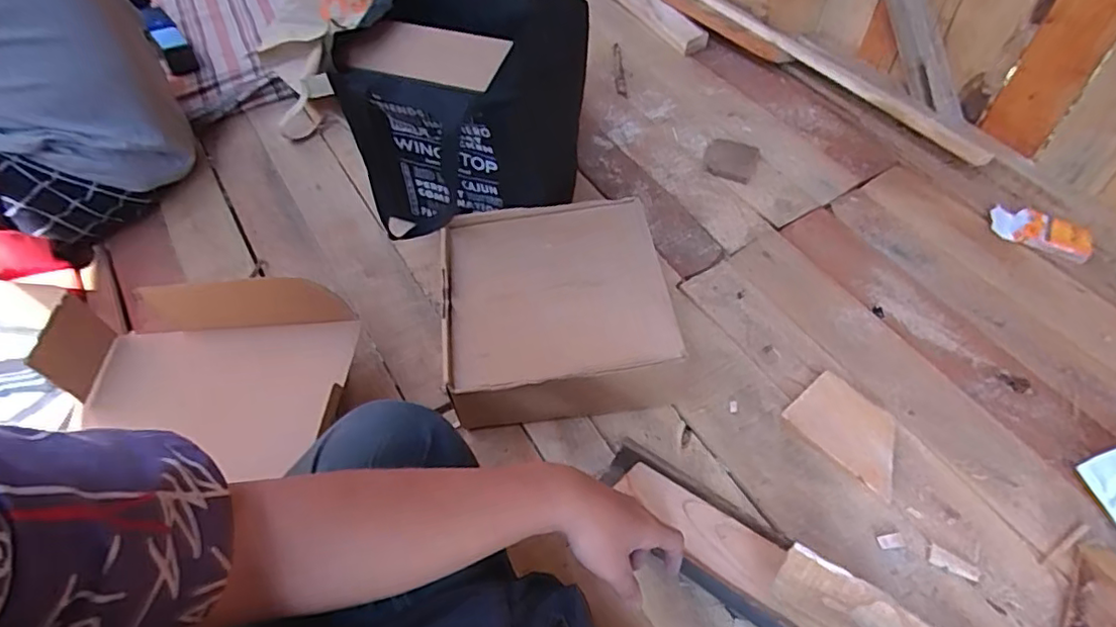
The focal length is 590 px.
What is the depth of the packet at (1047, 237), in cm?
83.8
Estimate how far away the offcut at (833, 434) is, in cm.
68.3
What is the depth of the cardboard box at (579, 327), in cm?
73.6
